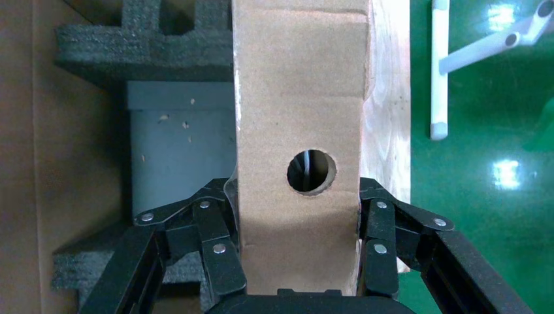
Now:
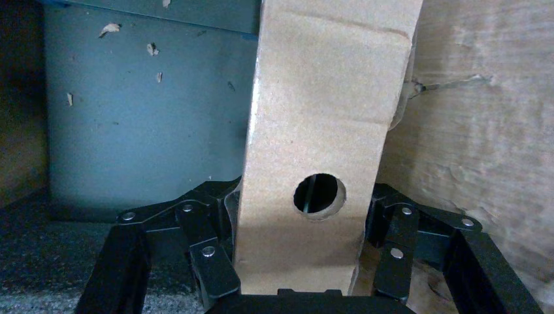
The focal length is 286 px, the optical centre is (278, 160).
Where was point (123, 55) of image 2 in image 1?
[170, 130]
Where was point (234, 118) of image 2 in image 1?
[234, 156]
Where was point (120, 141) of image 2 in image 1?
[170, 178]
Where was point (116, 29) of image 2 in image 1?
[166, 118]
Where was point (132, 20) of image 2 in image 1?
[174, 112]
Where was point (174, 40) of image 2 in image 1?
[196, 119]
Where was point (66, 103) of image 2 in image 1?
[141, 160]
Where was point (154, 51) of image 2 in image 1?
[186, 125]
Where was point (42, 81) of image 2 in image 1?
[128, 150]
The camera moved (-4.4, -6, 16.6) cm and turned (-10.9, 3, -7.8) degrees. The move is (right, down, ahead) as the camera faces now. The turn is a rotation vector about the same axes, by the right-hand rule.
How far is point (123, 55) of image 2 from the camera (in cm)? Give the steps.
Same point in image 1: (170, 130)
Lens distortion: small
Corrected for the turn = (170, 130) rotated by (10.9, -3, 7.8) degrees = (157, 55)
Parallax in x = 157 − 123 = 34 px
Pixels from centre = 157 − 278 = -121 px
Depth = (focal length × move right − pixels from centre × move ahead) / parallax = (286 × (-4.4) − (-121) × 16.6) / 34 = (-1258.4 − (-2008.6)) / 34 = 750.2 / 34 = 22.1 cm
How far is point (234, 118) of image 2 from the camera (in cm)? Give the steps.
Same point in image 1: (234, 156)
Lens distortion: small
Corrected for the turn = (234, 156) rotated by (10.9, -3, 7.8) degrees = (222, 93)
Parallax in y = 93 − 118 = -25 px
Pixels from centre = 93 − 160 = -67 px
Depth = (focal length × move down − pixels from centre × move ahead) / parallax = (286 × (-6) − (-67) × 16.6) / (-25) = (-1716 − (-1112.2)) / (-25) = -603.8 / (-25) = 24.2 cm
